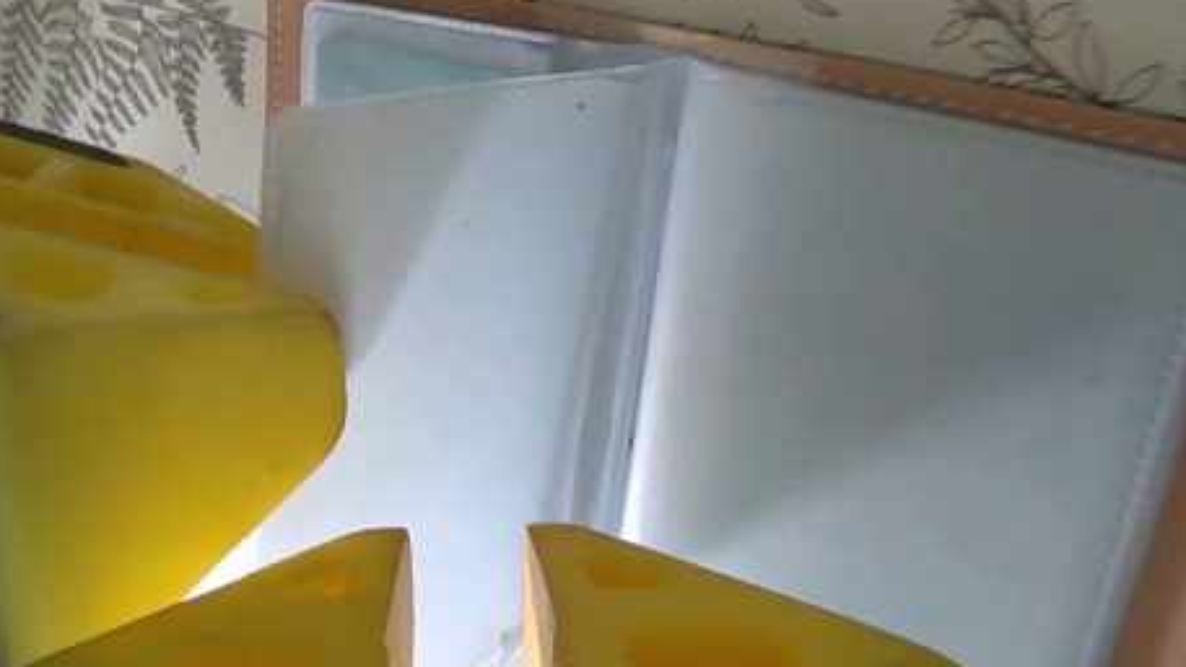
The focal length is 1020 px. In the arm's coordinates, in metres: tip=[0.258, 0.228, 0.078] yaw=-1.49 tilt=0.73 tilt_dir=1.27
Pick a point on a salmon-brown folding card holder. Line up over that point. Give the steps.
Salmon-brown folding card holder: at (901, 346)
Where the gripper would land: (734, 389)
Gap right in the image ≈ 0.021 m
Gap up in the image ≈ 0.010 m
Image right, in the arm's axes = (cos(yaw), sin(yaw)) = (cos(-1.49), sin(-1.49)) = (0.081, -0.997)
Image up, in the arm's axes = (-sin(yaw), cos(yaw)) = (0.997, 0.081)
Move = gap right × image right + gap up × image up = 0.021 × (0.081, -0.997) + 0.010 × (0.997, 0.081) = (0.012, -0.020) m
Goal = tip + move = (0.258, 0.228) + (0.012, -0.020) = (0.270, 0.208) m
Length of the move = √(0.012² + (-0.020)²) = 0.023 m
Lined up before moving (within 0.02 m)? 0.023 ≥ 0.02, so no
